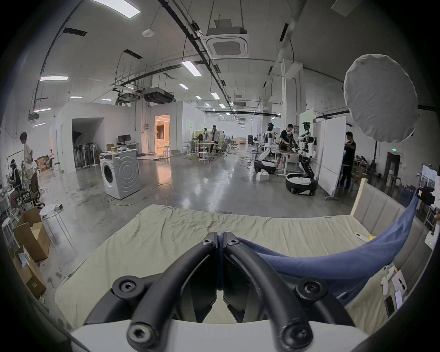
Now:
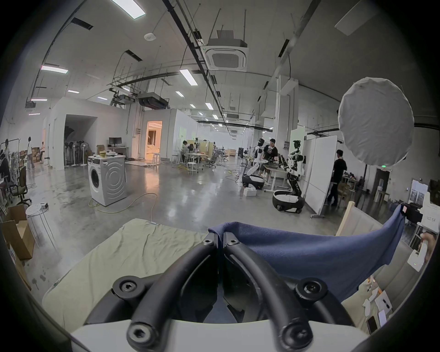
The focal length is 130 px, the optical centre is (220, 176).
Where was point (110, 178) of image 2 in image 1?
[123, 172]
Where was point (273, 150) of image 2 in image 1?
[283, 134]
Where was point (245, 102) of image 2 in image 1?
[250, 89]
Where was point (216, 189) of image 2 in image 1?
[229, 176]
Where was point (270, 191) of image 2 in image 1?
[283, 175]
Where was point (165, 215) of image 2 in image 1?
[180, 203]
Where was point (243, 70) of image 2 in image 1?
[246, 56]
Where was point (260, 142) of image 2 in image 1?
[270, 126]
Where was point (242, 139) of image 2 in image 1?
[251, 127]
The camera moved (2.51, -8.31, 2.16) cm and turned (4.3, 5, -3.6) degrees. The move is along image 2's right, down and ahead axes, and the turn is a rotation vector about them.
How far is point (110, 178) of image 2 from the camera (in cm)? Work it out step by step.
In image 1: (123, 172)
Lens distortion: too large to triangulate
Depth ~ 173.3 cm
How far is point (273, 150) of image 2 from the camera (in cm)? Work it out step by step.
In image 1: (283, 134)
Lens distortion: too large to triangulate
Depth ~ 403.6 cm
